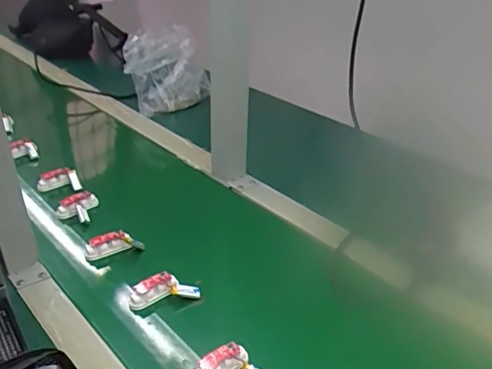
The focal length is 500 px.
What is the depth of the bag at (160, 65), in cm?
103.8
